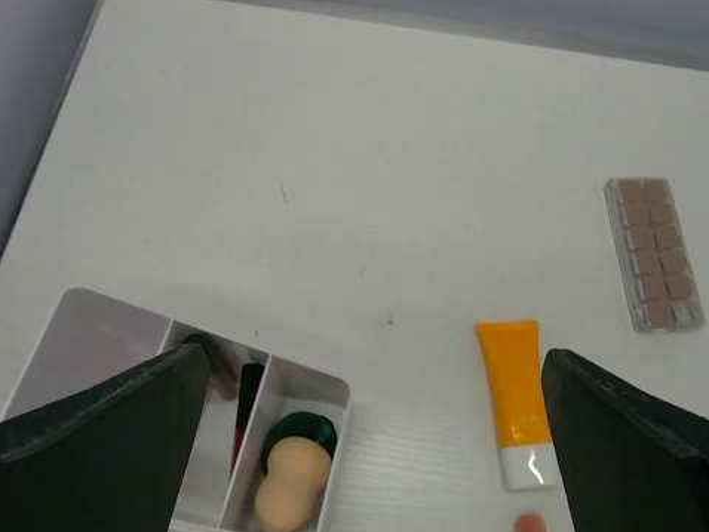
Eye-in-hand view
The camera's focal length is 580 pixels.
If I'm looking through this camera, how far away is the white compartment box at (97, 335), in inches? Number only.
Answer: 12.0
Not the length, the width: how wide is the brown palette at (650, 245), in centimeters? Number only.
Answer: 5.3
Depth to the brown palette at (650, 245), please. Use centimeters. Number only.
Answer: 44.7
